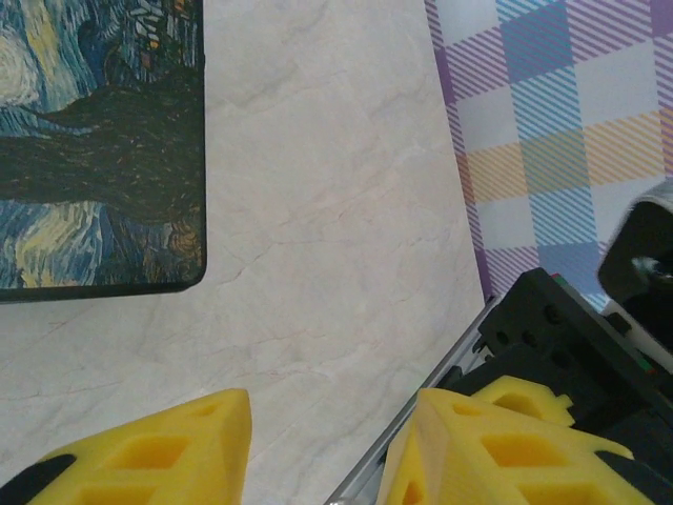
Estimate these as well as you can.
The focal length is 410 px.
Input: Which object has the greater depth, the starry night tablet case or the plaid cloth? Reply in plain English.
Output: Of the starry night tablet case and the plaid cloth, the one sitting further away is the plaid cloth.
